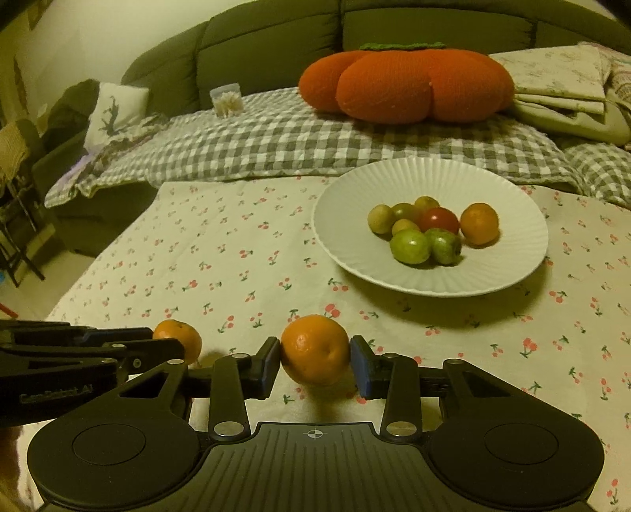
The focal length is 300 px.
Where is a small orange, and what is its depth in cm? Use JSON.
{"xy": [314, 344], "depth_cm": 13.0}
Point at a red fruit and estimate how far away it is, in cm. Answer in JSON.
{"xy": [441, 217], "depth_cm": 23.6}
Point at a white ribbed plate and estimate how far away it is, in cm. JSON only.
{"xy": [389, 182], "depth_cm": 30.3}
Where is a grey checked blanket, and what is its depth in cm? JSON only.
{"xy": [279, 137], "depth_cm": 41.1}
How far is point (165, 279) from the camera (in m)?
0.295
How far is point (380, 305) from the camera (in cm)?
22.0
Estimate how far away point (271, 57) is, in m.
0.764
